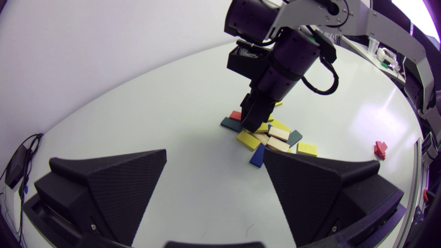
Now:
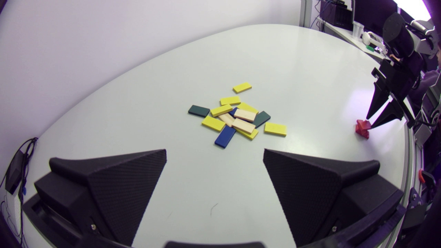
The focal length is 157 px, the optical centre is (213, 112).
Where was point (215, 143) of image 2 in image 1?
[250, 162]
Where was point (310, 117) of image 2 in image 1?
[337, 138]
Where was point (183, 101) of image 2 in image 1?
[213, 113]
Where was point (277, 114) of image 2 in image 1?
[308, 134]
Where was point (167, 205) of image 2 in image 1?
[200, 226]
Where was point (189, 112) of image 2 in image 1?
[222, 124]
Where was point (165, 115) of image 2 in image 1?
[194, 128]
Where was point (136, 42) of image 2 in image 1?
[157, 43]
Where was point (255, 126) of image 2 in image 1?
[289, 146]
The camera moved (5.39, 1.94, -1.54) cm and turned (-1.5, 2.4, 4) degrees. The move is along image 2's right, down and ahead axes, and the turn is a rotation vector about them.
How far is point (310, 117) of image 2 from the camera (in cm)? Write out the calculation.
Same point in image 1: (337, 138)
Lens distortion: too large to triangulate
Depth by eye ≈ 28.2 cm
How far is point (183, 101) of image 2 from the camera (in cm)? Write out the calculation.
Same point in image 1: (213, 113)
Lens distortion: small
Without the rotation = (213, 113) rotated by (1.5, -2.4, -4) degrees = (206, 109)
Shift in x = 206 - 183 = 23 px
Pixels from centre = 206 - 213 = -7 px
Depth = (focal length × move right - pixels from centre × move ahead) / shift = (157 × 5.39 - (-7) × (-1.54)) / 23 = (846.23 - 10.78) / 23 = 835.45 / 23 = 36.3 cm
